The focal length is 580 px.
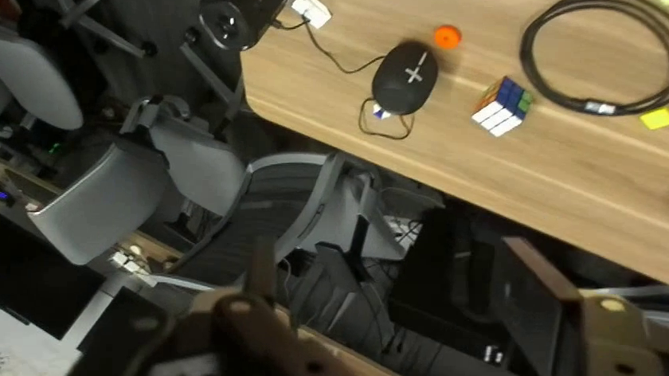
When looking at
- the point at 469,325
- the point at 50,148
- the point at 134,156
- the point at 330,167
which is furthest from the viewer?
the point at 50,148

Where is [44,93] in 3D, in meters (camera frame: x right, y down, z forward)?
(-1.302, -0.425, 2.520)

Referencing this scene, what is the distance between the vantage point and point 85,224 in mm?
2118

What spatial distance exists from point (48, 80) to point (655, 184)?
2.264 m

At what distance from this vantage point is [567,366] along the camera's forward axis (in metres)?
0.134

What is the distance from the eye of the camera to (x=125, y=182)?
219.6 cm

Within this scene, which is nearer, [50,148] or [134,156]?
[134,156]

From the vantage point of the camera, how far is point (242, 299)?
0.122 metres

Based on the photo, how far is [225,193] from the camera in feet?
8.278

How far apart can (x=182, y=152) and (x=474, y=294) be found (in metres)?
1.354

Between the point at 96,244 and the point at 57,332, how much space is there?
1066 mm

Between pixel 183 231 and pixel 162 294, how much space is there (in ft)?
1.781

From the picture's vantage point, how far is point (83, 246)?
7.047 ft

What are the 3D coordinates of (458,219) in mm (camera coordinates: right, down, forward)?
(547, 141, 2678)

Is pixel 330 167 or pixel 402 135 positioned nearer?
pixel 402 135

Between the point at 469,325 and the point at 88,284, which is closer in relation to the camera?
the point at 469,325

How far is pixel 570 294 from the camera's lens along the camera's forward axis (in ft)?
0.443

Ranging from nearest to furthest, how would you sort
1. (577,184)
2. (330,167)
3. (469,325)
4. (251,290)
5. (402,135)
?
1. (251,290)
2. (577,184)
3. (402,135)
4. (330,167)
5. (469,325)

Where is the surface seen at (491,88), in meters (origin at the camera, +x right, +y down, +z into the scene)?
(0.262, -0.168, 1.014)

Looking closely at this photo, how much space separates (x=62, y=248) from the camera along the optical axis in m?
2.101

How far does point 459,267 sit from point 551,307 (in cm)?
250.2

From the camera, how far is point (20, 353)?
3.286 metres

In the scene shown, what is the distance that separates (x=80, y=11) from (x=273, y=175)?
1423mm
